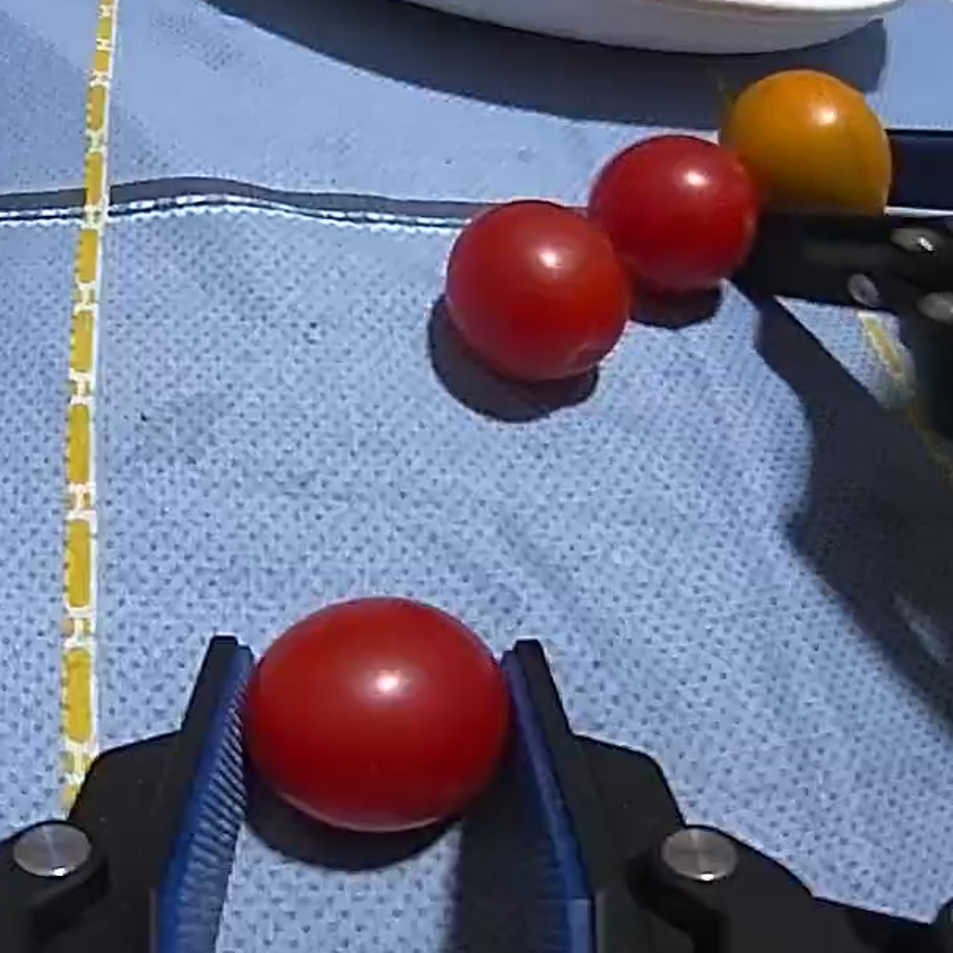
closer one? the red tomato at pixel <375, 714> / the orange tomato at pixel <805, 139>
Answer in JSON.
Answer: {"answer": "red tomato"}
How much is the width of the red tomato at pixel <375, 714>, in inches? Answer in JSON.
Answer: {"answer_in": 1.2}
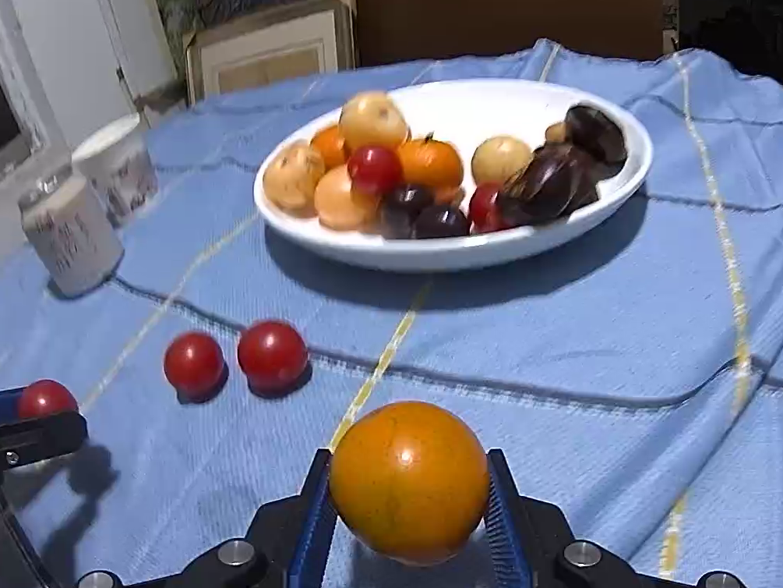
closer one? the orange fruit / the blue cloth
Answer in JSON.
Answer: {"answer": "orange fruit"}
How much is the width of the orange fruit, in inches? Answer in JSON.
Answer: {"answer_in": 1.5}
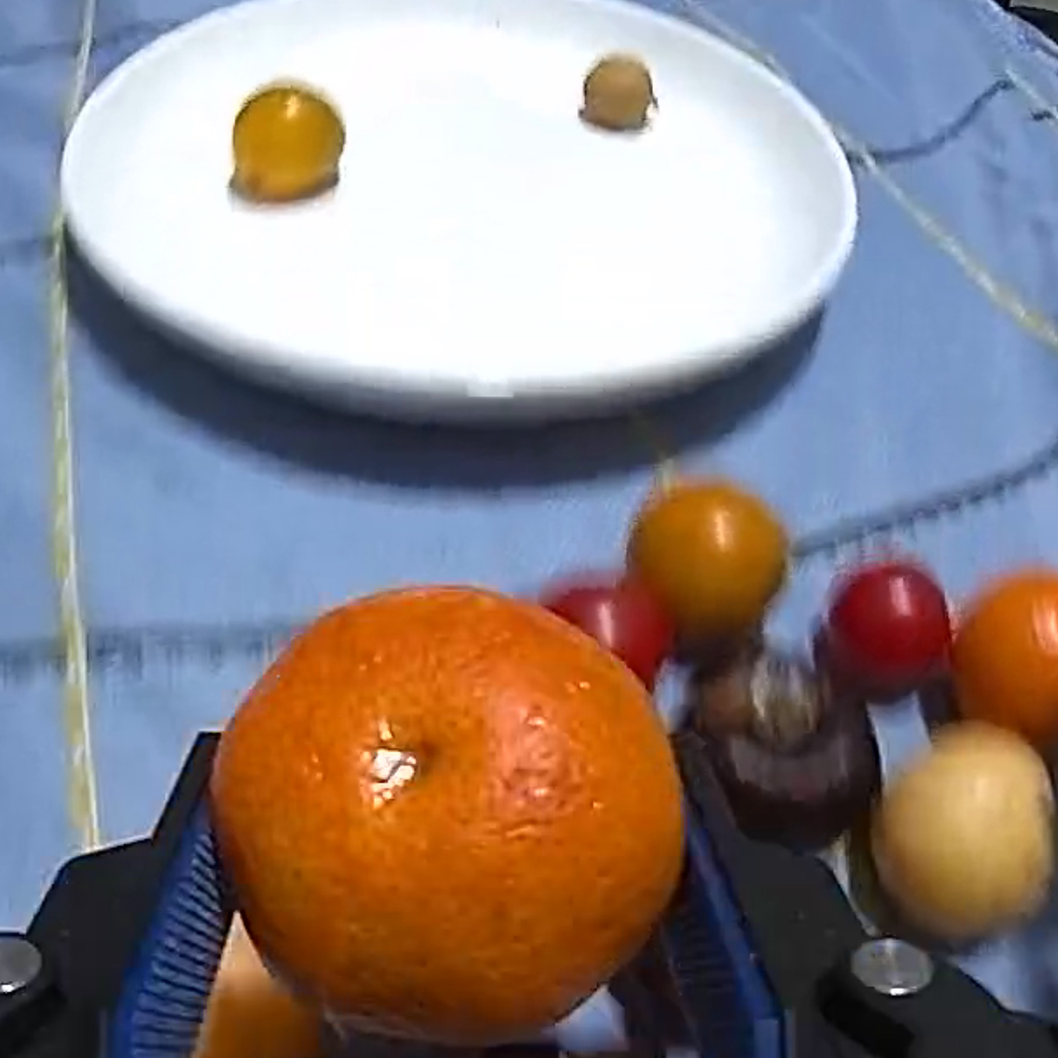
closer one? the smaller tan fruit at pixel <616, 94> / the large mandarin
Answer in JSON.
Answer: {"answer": "large mandarin"}
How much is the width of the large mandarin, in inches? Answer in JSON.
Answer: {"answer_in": 1.7}
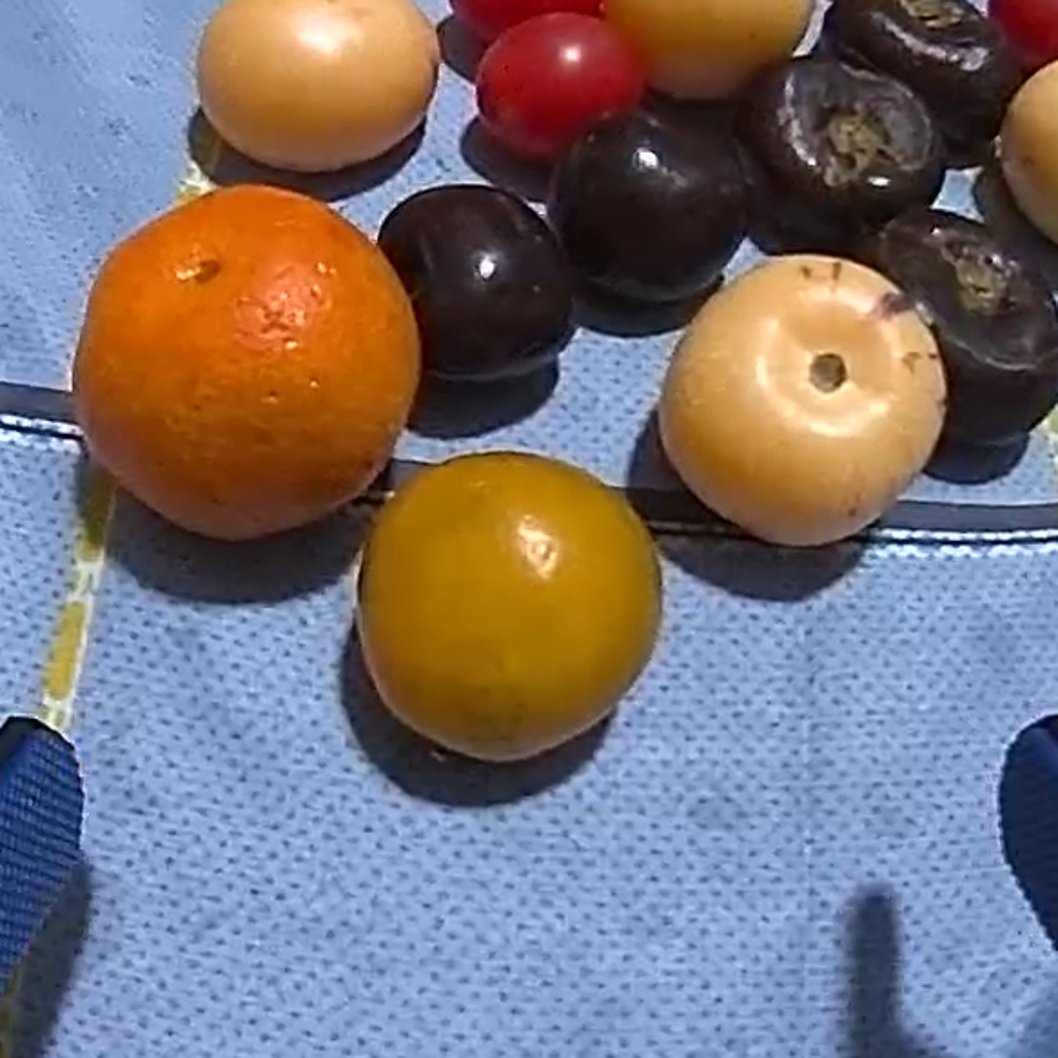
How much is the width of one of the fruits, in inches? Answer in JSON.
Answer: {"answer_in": 1.3}
